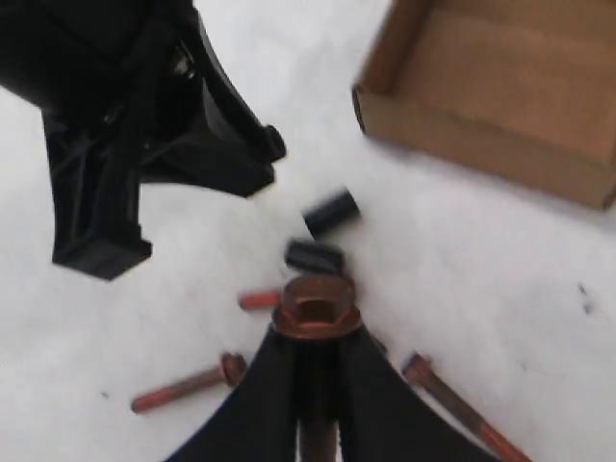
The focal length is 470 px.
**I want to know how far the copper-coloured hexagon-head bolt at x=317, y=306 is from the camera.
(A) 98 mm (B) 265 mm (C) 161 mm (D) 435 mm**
(A)

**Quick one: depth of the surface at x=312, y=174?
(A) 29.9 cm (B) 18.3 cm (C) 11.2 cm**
(A)

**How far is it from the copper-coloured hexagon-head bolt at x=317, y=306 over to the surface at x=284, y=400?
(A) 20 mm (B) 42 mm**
(A)

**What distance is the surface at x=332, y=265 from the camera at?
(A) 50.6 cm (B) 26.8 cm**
(B)

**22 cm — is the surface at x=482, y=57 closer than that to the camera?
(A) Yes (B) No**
(B)

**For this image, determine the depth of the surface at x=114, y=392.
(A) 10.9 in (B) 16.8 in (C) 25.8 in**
(A)

